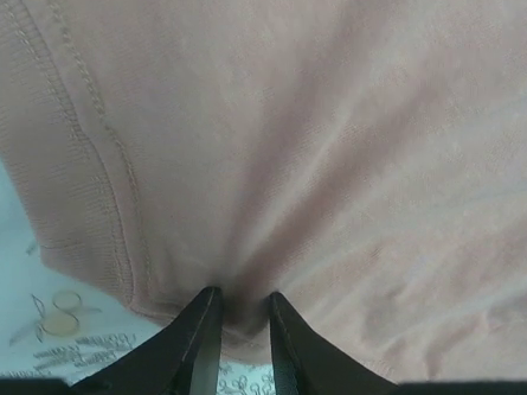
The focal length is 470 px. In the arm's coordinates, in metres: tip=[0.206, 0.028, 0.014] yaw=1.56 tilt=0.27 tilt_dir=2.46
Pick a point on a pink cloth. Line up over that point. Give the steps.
Pink cloth: at (351, 132)
Going straight down, the gripper lands at: (241, 296)
Error right in the image ~ 0.029 m
Error up in the image ~ 0.053 m
Image right, in the arm's axes = (cos(yaw), sin(yaw)) = (cos(1.56), sin(1.56)) = (0.011, 1.000)
Image up, in the arm's axes = (-sin(yaw), cos(yaw)) = (-1.000, 0.011)
Move = error right * image right + error up * image up = 0.029 * (0.011, 1.000) + 0.053 * (-1.000, 0.011) = (-0.053, 0.030) m
Goal = tip + move = (0.206, 0.028) + (-0.053, 0.030) = (0.153, 0.058) m
Length of the move = sqrt((-0.053)**2 + 0.030**2) = 0.061 m
Lined up to begin with (within 0.02 m)? 0.061 >= 0.02, so no
